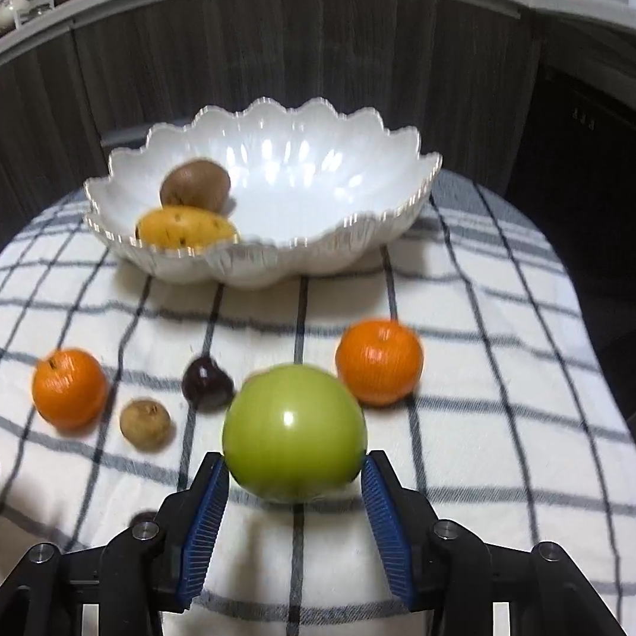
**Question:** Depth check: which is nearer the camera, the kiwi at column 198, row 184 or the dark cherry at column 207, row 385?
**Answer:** Pretty sure it's the dark cherry.

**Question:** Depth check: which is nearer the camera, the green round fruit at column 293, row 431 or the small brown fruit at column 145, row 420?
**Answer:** Pretty sure it's the green round fruit.

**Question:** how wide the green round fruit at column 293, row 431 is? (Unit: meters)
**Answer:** Approximately 0.043 m.

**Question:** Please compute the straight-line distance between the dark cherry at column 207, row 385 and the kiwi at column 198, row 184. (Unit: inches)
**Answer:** Close to 6.9 in.

